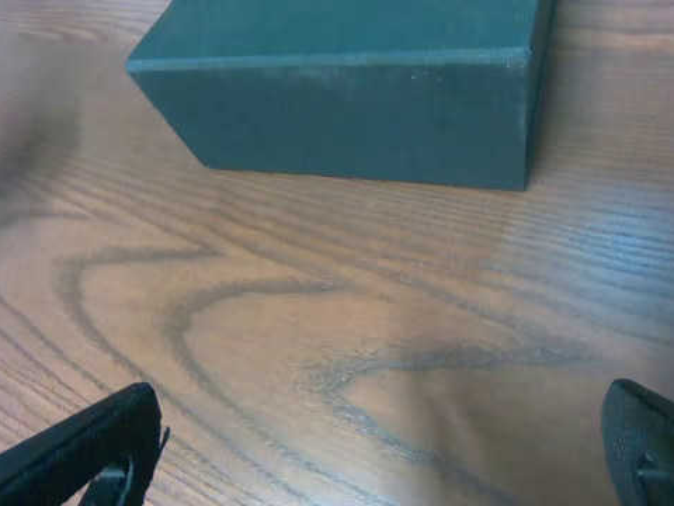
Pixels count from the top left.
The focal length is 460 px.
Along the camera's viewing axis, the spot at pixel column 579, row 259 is 19 cm out.
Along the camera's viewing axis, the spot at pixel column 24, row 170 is 38 cm out.
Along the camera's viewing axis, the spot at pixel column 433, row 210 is 23 cm out.
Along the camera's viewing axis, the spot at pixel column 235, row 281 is 25 cm out.
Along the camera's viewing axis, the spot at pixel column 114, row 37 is 46 cm out.
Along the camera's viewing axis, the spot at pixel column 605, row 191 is 21 cm out.
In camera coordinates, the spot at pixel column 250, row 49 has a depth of 21 cm.
